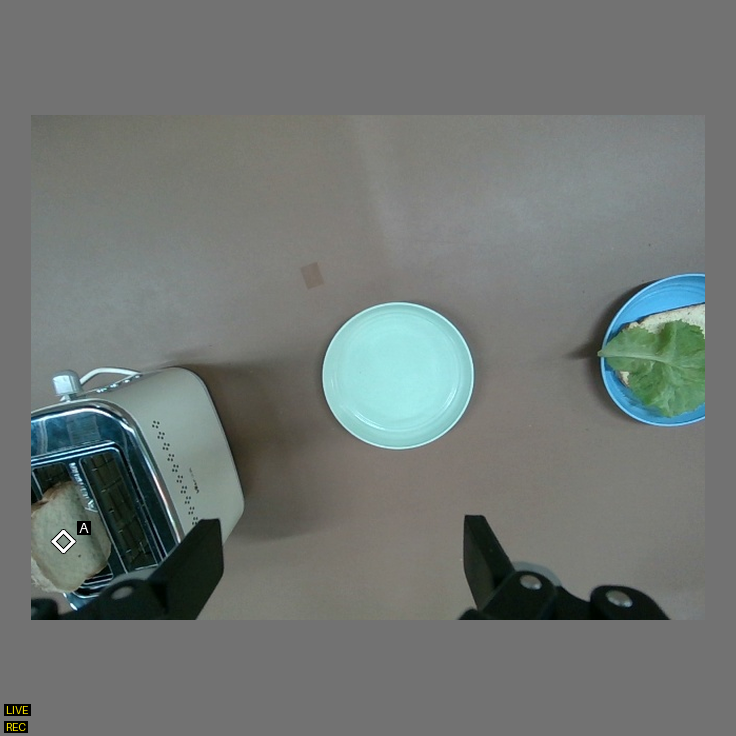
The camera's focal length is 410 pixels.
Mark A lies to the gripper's left.
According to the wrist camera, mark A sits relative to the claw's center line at 13.0 cm down.
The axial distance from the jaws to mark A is 23.2 cm.
